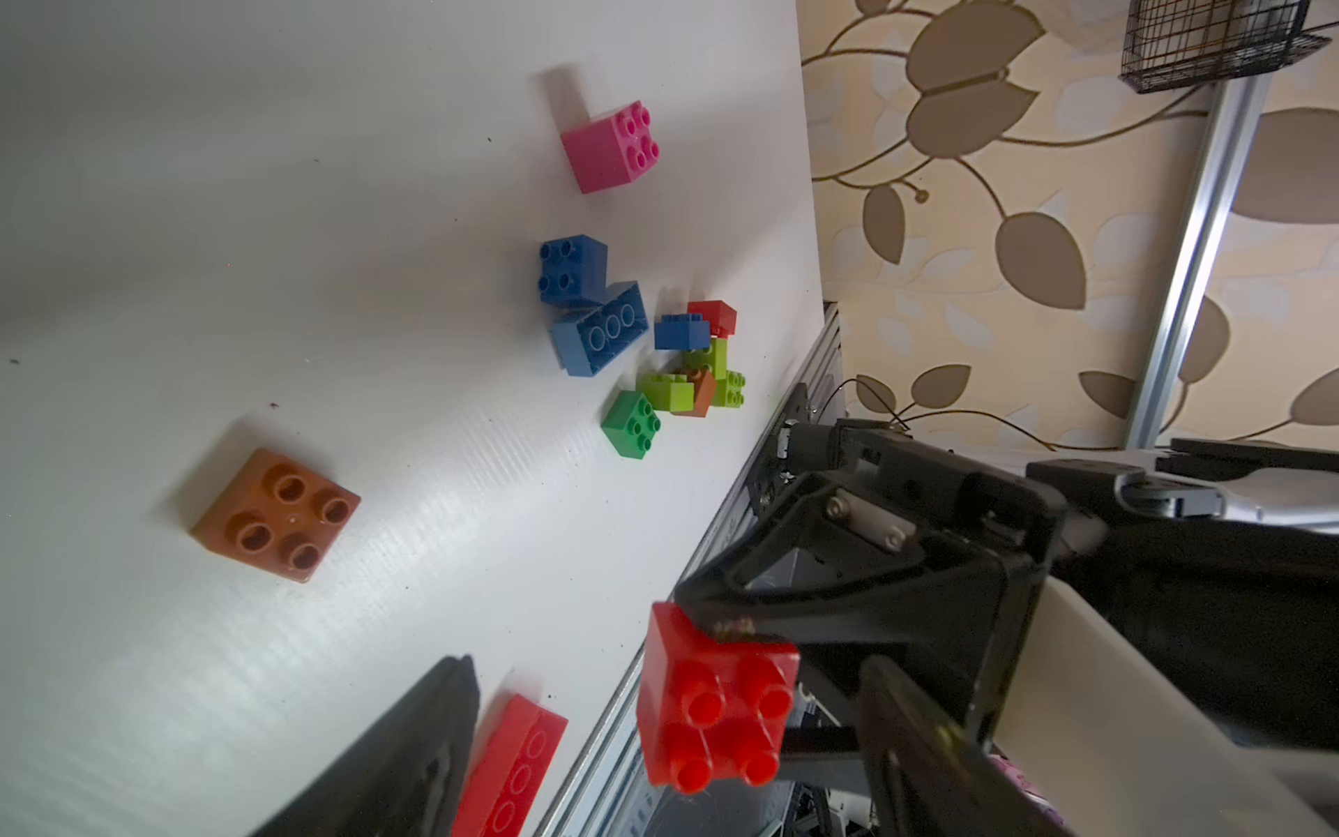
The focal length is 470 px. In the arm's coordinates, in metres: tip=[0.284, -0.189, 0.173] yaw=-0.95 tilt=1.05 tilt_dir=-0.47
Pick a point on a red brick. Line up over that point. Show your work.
Red brick: at (717, 710)
Going straight down, the gripper lands at: (325, 542)
Error right in the image ≈ 0.018 m
Error up in the image ≈ -0.016 m
Image right, in the arm's axes = (cos(yaw), sin(yaw)) = (cos(-0.95), sin(-0.95)) = (0.582, -0.813)
Image up, in the arm's axes = (-sin(yaw), cos(yaw)) = (0.813, 0.582)
Move = error right * image right + error up * image up = 0.018 * (0.582, -0.813) + (-0.016) * (0.813, 0.582) = (-0.003, -0.024) m
Goal = tip + move = (0.284, -0.189) + (-0.003, -0.024) = (0.281, -0.213) m
Distance to move = sqrt((-0.003)^2 + (-0.024)^2) = 0.024 m
Already lined up (within 0.02 m)? 0.024 >= 0.02, so no
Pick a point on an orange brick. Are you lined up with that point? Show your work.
Orange brick: at (275, 514)
Going straight down, the gripper lands at: (325, 542)
Error right in the image ≈ -0.021 m
Error up in the image ≈ 0.017 m
Image right, in the arm's axes = (cos(yaw), sin(yaw)) = (cos(-0.95), sin(-0.95)) = (0.582, -0.813)
Image up, in the arm's axes = (-sin(yaw), cos(yaw)) = (0.813, 0.582)
Move = error right * image right + error up * image up = -0.021 * (0.582, -0.813) + 0.017 * (0.813, 0.582) = (0.002, 0.027) m
Goal = tip + move = (0.284, -0.189) + (0.002, 0.027) = (0.286, -0.162) m
Distance to move = sqrt(0.002^2 + 0.027^2) = 0.027 m
Lined up (within 0.02 m)? 0.027 >= 0.02, so no
